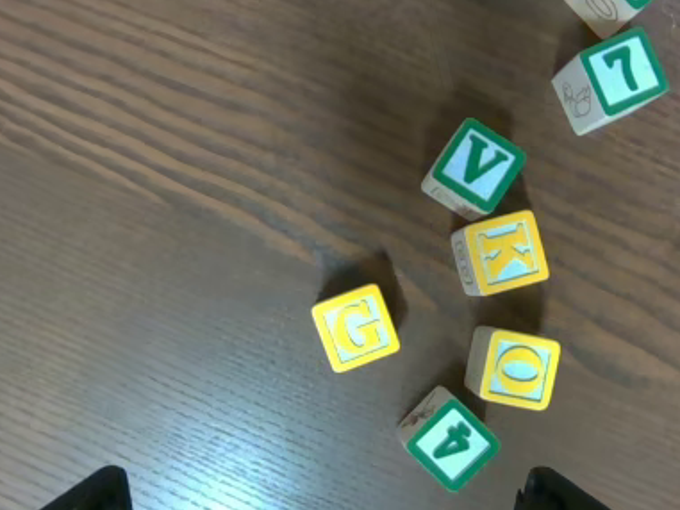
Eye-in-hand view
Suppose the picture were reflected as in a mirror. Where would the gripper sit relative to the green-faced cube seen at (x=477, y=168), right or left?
right

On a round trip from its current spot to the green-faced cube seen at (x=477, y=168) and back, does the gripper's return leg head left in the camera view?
yes

